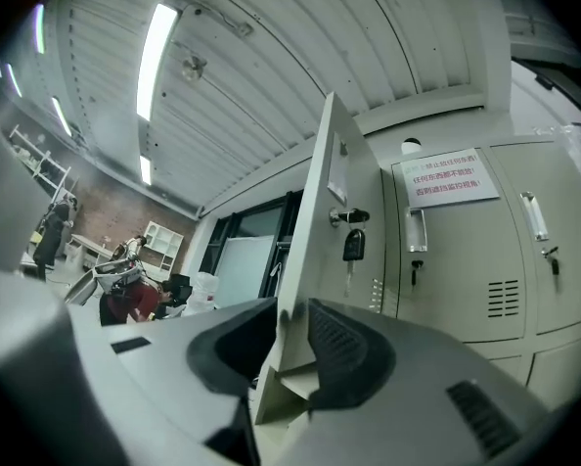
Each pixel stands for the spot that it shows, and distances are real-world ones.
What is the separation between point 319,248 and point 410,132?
1.309 m

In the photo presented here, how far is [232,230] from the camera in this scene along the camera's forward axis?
3033 millimetres

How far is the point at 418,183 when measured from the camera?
27.6 cm

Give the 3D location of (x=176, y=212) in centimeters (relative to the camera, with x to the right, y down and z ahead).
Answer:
(-339.2, -57.3, 376.3)

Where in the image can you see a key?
[354,243]

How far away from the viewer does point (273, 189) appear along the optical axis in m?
1.976

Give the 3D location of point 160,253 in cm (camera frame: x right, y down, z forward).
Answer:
(-360.3, 58.3, 335.5)

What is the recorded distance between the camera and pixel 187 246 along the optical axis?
3905 mm

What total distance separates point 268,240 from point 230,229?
1467 millimetres

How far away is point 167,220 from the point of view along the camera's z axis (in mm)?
3564

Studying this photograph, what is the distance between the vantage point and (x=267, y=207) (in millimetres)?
2367

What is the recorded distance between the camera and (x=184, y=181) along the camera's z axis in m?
2.803

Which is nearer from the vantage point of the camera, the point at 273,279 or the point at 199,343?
the point at 199,343

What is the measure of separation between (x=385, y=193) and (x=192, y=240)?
4820 mm

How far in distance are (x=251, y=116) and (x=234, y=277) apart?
7.187 ft

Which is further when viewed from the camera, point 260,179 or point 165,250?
point 165,250

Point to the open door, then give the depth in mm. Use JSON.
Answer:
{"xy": [315, 226], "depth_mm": 124}

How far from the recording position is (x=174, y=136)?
1610 mm

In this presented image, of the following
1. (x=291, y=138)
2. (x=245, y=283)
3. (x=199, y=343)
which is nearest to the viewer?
(x=199, y=343)
